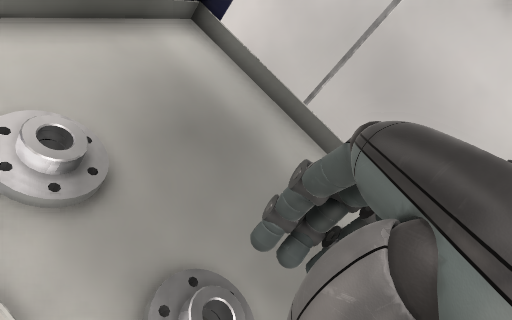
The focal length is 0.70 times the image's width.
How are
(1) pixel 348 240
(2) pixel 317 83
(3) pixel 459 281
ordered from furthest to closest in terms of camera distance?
(2) pixel 317 83 > (1) pixel 348 240 > (3) pixel 459 281

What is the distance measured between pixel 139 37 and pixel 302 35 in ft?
0.994

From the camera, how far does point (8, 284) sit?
7.72 inches

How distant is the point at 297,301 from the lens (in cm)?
9.9

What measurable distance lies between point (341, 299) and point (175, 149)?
0.917 ft

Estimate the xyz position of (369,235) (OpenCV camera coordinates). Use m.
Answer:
(0.028, 0.019, 0.089)

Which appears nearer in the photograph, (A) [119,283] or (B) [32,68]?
(A) [119,283]

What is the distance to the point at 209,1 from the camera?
0.540 meters

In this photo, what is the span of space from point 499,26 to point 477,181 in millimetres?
549

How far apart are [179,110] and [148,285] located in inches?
7.91

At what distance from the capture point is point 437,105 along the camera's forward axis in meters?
0.571

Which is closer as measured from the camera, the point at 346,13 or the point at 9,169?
the point at 9,169

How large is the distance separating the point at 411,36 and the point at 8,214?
56.1 centimetres

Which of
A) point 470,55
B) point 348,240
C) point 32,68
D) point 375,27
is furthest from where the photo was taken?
point 375,27

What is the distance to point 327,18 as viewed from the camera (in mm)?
604

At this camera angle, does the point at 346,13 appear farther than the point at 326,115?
No

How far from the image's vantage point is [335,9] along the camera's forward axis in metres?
0.594

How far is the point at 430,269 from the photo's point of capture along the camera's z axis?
77mm

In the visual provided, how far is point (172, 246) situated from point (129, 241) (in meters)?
0.033

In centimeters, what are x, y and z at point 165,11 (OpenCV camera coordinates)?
(-12.4, -20.4, 49.8)

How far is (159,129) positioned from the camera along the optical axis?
0.350 m

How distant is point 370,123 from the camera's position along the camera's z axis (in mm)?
145

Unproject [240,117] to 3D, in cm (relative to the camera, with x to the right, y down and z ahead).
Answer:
(-1.9, -5.3, 45.3)
